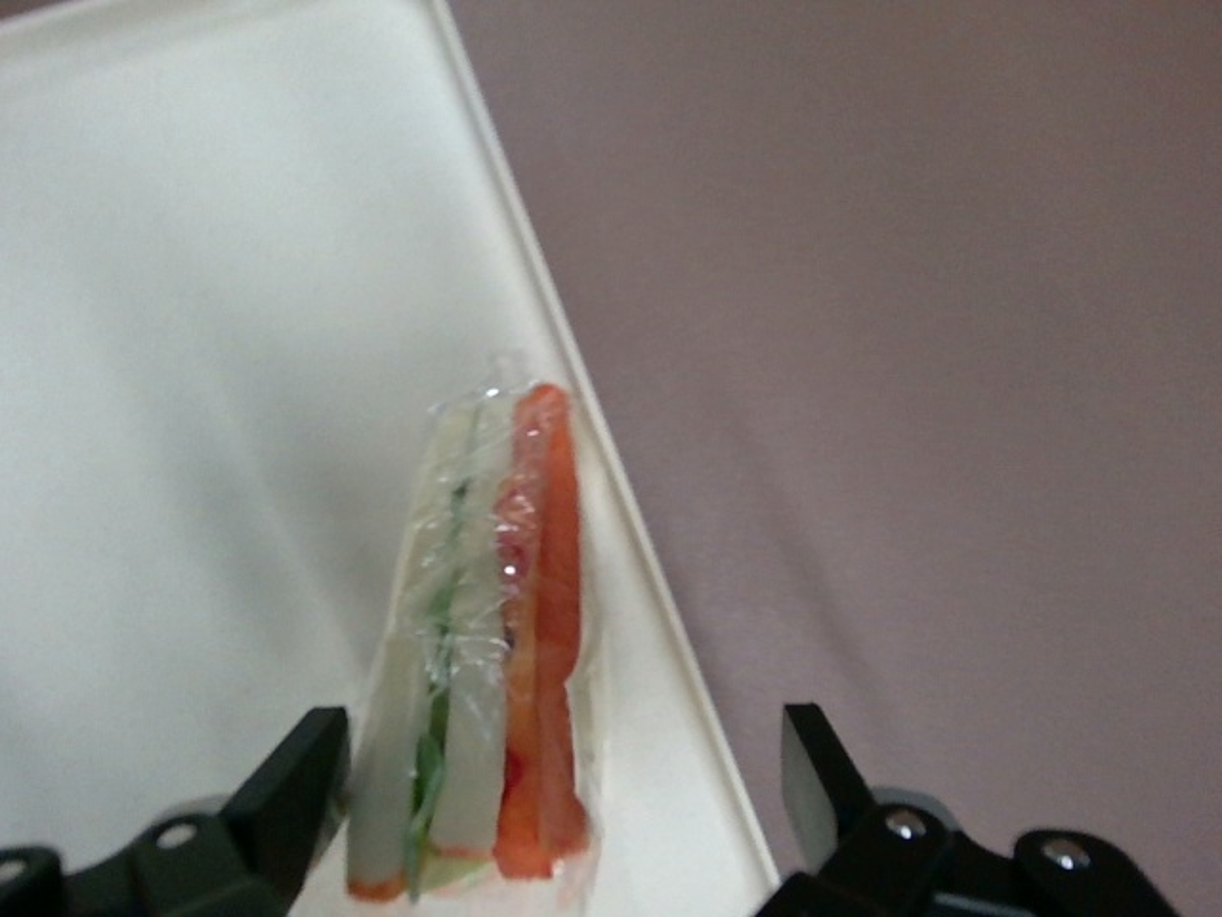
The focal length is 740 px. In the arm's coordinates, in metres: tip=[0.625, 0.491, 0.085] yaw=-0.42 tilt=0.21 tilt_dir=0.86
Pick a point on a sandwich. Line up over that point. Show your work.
Sandwich: at (480, 660)
Going straight down, the gripper lands at: (573, 694)
Gap right in the image ~ -0.021 m
Gap up in the image ~ 0.009 m
Image right, in the arm's axes = (cos(yaw), sin(yaw)) = (cos(-0.42), sin(-0.42)) = (0.913, -0.408)
Image up, in the arm's axes = (-sin(yaw), cos(yaw)) = (0.408, 0.913)
Move = gap right * image right + gap up * image up = -0.021 * (0.913, -0.408) + 0.009 * (0.408, 0.913) = (-0.016, 0.017) m
New position = tip + move = (0.625, 0.491) + (-0.016, 0.017) = (0.609, 0.508) m
Distance to move = sqrt((-0.016)**2 + 0.017**2) = 0.023 m
Lined up before the move (within 0.02 m)? 0.023 >= 0.02, so no
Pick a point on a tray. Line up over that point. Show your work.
Tray: at (193, 383)
Going straight down, the gripper lands at: (573, 694)
Gap right in the image ~ -0.126 m
Gap up in the image ~ 0.087 m
Image right, in the arm's axes = (cos(yaw), sin(yaw)) = (cos(-0.42), sin(-0.42)) = (0.913, -0.408)
Image up, in the arm's axes = (-sin(yaw), cos(yaw)) = (0.408, 0.913)
Move = gap right * image right + gap up * image up = -0.126 * (0.913, -0.408) + 0.087 * (0.408, 0.913) = (-0.080, 0.131) m
New position = tip + move = (0.625, 0.491) + (-0.080, 0.131) = (0.545, 0.622) m
Distance to move = sqrt((-0.080)**2 + 0.131**2) = 0.153 m
Lined up before the move (within 0.02 m)? 0.153 >= 0.02, so no
